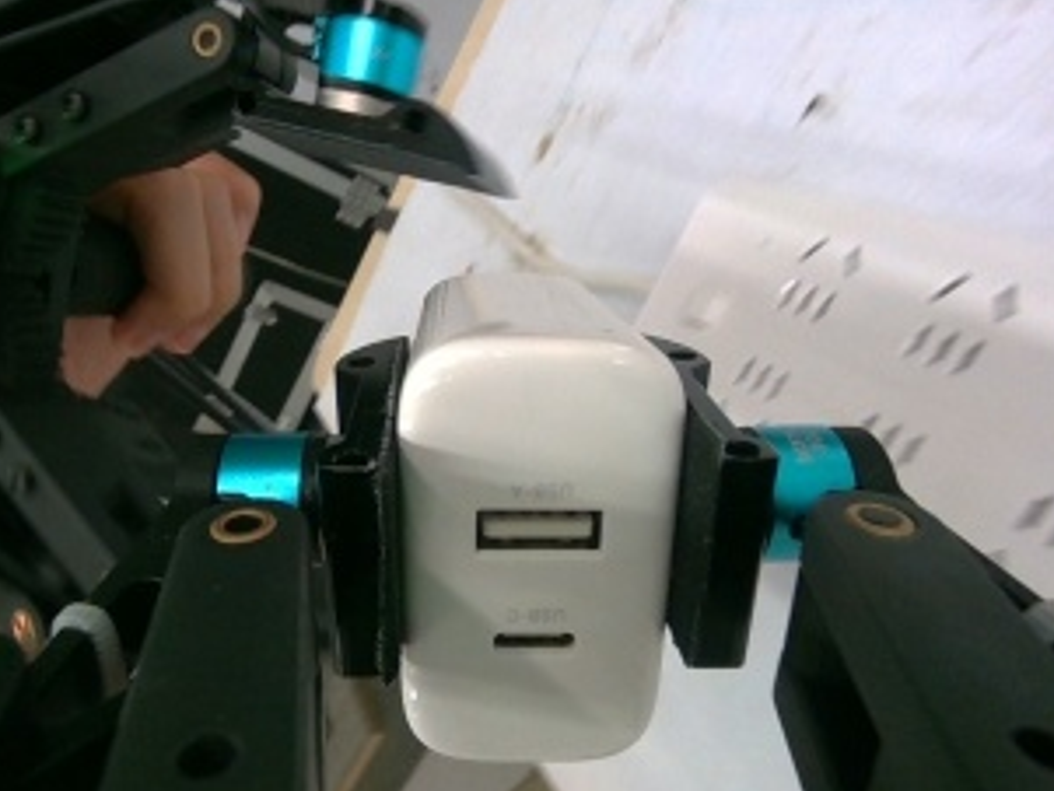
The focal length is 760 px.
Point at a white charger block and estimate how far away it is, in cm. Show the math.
Pixel: (541, 397)
Opposite edges: (404, 516), (674, 516)
Apparent span = 674 − 404 = 270 px
Real span ≈ 3.2 cm
Distance from the camera = focal length × real span / apparent span = 760 × 3.2 / 270 = 9.0 cm
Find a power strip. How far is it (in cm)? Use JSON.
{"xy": [985, 344], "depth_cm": 17.3}
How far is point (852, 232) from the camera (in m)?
0.210
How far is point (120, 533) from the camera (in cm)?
14.0
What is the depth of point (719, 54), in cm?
32.1
